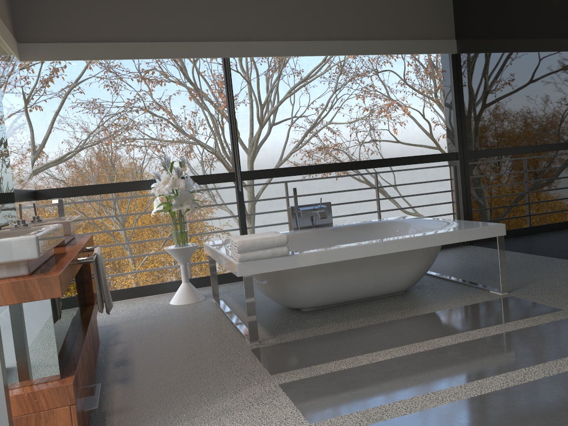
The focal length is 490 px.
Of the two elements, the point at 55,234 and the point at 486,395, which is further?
the point at 55,234

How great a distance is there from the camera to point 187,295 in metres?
4.17

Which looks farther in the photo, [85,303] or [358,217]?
[358,217]

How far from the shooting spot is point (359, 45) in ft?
16.9

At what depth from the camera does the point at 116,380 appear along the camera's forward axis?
259cm

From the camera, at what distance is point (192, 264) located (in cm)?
774

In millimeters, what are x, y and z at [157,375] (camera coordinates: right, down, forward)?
(-667, 887, 2601)

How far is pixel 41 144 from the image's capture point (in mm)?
15374

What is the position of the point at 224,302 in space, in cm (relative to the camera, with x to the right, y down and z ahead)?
(-49, 78, 409)

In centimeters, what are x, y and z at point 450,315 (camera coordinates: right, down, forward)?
(107, 69, 315)

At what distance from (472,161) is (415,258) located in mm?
2415

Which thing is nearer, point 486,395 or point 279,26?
point 486,395

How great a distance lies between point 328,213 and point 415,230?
2.65 feet

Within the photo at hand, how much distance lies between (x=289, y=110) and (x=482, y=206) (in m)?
2.81

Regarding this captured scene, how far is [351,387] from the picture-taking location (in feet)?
7.33

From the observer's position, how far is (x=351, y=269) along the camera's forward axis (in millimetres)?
3391

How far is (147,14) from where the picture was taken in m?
4.51

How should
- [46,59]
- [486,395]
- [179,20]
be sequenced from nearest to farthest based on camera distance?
1. [486,395]
2. [46,59]
3. [179,20]

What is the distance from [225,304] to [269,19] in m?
2.82

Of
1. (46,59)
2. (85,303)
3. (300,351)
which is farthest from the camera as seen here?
(46,59)

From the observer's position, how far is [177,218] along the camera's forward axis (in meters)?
4.16

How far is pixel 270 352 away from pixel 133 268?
116 ft

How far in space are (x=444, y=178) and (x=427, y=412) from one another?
611 centimetres
